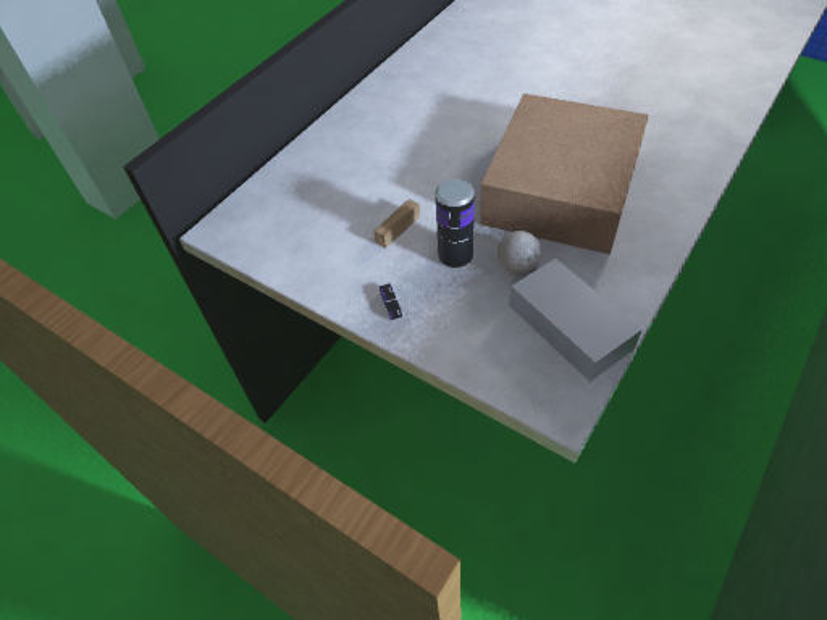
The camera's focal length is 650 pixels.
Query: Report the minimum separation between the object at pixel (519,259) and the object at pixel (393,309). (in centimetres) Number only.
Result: 15.9
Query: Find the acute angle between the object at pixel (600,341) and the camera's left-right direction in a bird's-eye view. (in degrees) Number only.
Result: 54
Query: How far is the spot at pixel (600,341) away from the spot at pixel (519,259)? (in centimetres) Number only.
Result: 16.7
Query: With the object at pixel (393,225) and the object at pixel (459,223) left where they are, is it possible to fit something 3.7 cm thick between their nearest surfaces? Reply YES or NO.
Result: YES
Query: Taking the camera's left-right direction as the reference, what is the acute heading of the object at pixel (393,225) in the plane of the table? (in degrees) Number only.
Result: 51
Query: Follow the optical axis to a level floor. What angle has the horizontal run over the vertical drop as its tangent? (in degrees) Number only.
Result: 37
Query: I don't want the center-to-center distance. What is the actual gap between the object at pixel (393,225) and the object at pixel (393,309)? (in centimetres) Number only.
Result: 8.3
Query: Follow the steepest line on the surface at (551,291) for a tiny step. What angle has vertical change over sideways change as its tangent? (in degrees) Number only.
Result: 0
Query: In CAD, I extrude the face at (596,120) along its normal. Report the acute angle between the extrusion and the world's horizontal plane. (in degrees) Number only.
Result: 90
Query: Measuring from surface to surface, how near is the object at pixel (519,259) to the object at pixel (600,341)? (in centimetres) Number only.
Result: 1.5
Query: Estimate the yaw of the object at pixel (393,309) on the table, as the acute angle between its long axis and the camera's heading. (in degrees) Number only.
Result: 14
